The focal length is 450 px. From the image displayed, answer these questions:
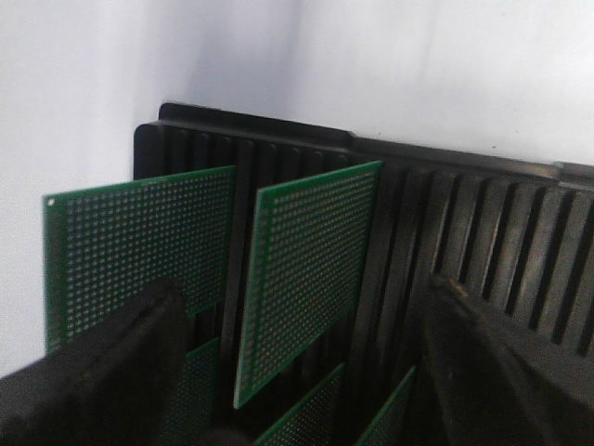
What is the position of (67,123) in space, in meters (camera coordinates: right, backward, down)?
(-0.117, -0.233, -0.040)

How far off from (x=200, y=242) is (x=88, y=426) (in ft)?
0.340

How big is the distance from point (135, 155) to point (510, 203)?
0.146 metres

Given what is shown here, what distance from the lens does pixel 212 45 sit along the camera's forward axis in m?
0.213

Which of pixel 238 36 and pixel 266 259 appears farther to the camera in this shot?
pixel 238 36

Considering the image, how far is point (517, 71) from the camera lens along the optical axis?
188 millimetres

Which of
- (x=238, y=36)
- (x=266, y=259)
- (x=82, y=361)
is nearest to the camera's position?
(x=82, y=361)

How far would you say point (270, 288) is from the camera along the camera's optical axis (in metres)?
0.120

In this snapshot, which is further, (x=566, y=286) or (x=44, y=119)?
(x=44, y=119)

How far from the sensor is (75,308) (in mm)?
134

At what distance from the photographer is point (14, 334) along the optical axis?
0.839 feet

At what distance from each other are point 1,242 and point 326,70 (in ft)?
0.648

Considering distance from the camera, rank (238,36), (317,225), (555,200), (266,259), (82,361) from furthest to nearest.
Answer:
(238,36) > (555,200) > (317,225) > (266,259) > (82,361)

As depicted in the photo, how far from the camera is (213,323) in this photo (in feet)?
0.645

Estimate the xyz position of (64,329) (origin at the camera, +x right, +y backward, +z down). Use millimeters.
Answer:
(-68, -133, 37)

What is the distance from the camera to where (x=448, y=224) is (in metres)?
0.169

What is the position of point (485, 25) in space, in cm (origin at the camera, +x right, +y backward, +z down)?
(7.7, -18.8, -7.2)

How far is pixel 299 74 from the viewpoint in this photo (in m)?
0.206

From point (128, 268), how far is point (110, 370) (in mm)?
74

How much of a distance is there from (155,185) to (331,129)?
0.289 feet

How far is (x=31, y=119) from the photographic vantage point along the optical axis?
0.776ft

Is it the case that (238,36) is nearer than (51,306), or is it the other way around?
(51,306)

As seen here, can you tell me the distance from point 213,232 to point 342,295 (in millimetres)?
55
